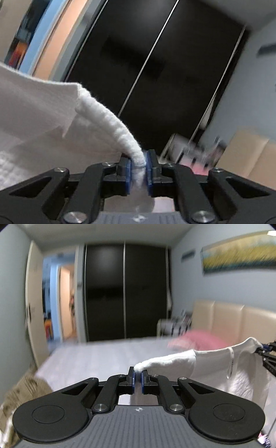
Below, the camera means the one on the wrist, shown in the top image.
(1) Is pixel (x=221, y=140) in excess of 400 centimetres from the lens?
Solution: no
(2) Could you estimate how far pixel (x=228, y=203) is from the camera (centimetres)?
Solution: It's roughly 6.6 centimetres from the lens.
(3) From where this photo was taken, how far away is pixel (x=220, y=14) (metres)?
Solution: Somewhere near 2.390 metres.
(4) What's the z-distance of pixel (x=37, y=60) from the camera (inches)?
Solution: It's about 134.6 inches away.
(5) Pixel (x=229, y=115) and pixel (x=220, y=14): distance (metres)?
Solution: Around 1.284 metres, point to point.
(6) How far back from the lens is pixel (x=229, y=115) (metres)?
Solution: Looks like 2.153 metres.
